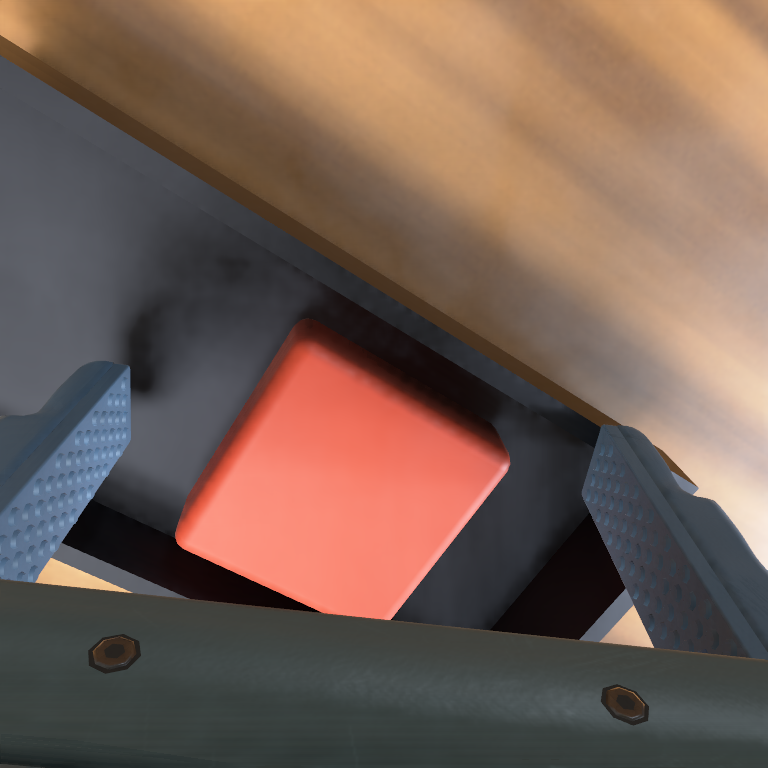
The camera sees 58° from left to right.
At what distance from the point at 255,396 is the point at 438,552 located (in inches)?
2.32

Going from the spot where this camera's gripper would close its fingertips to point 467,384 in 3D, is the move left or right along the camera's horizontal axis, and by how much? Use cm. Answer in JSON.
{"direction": "right", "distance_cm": 2.6}

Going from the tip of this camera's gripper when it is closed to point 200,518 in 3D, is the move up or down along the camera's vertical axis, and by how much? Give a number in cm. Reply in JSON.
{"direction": "down", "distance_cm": 2.0}

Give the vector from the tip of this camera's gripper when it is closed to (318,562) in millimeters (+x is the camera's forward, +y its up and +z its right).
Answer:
(5, -32, -12)

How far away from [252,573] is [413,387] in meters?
0.06

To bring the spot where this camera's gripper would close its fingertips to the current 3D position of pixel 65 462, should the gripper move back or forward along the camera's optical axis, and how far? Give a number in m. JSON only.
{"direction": "back", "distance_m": 0.040}

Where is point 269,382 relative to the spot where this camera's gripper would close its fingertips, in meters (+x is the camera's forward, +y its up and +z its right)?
(-0.010, 0.012, -0.021)

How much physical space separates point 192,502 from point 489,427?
75 mm

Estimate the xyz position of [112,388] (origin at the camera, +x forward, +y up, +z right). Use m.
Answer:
(0.146, -0.001, -0.057)

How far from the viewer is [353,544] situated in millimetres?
168

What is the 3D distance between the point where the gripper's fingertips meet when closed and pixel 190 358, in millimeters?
47

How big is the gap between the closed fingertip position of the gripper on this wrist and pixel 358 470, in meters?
0.01

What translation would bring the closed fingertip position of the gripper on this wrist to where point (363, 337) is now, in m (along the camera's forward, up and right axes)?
(0.008, 0.023, -0.001)

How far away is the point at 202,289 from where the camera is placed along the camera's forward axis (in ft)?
0.54

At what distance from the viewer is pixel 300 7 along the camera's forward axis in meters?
0.16

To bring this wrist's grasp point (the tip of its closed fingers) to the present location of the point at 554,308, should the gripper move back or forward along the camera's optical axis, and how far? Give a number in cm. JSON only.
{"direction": "forward", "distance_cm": 2.5}

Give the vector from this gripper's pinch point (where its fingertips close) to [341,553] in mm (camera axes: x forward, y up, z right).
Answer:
(5, -30, -6)

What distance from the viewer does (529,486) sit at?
7.53 inches

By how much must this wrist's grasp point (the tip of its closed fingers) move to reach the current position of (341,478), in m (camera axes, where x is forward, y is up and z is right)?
(-0.003, -0.011, -0.005)

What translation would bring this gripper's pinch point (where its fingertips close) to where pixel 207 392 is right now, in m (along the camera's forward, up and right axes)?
(0.010, 0.009, -0.040)
